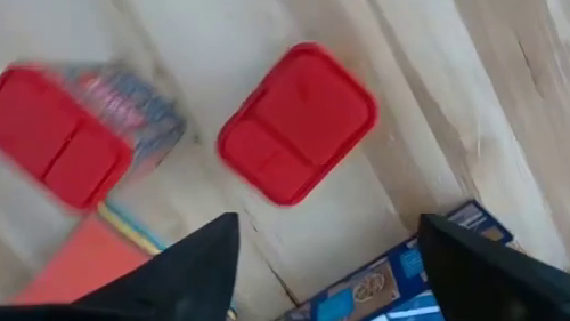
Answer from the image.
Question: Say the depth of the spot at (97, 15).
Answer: 9.2 in

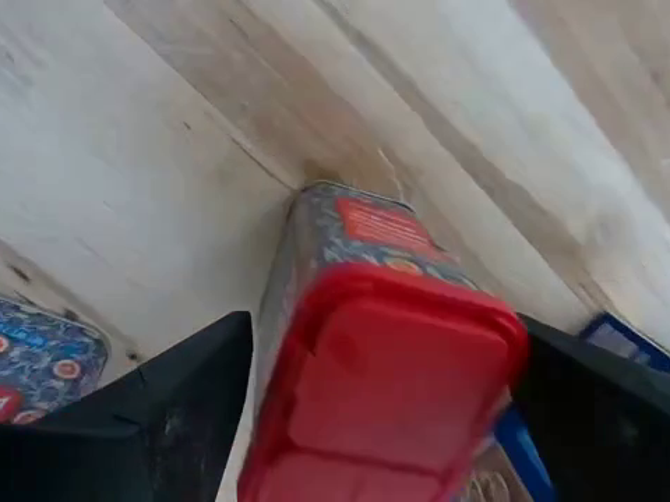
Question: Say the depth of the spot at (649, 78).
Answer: 6.1 in

